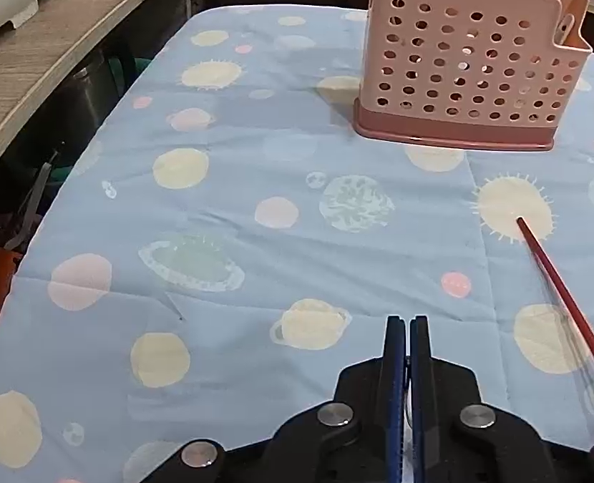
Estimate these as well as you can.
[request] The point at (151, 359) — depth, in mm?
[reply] 232 mm
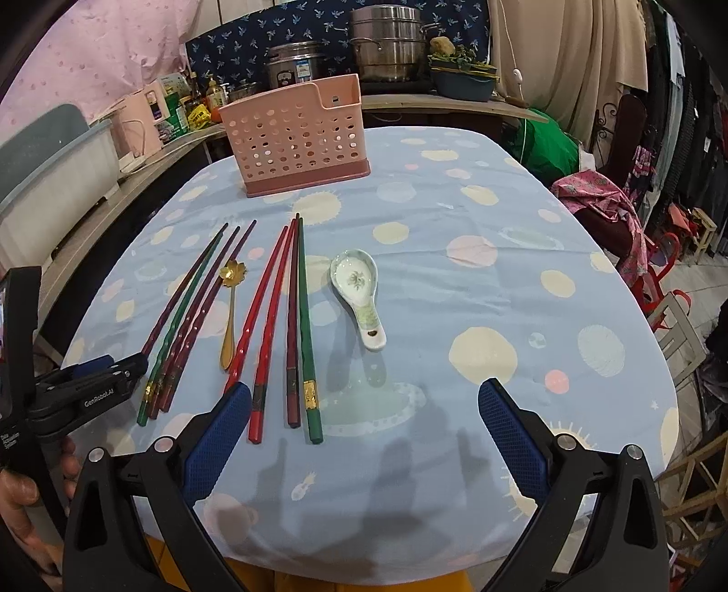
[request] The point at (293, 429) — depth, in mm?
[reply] 155 mm
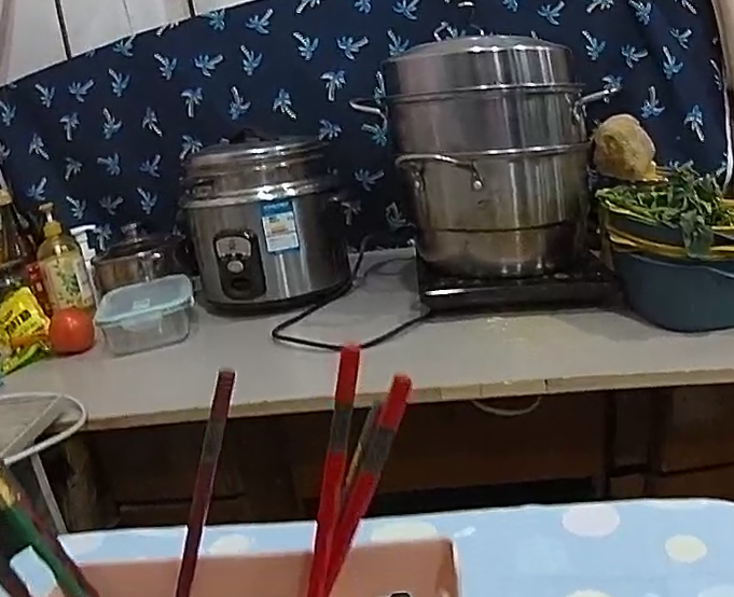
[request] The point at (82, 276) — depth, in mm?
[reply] 1123 mm
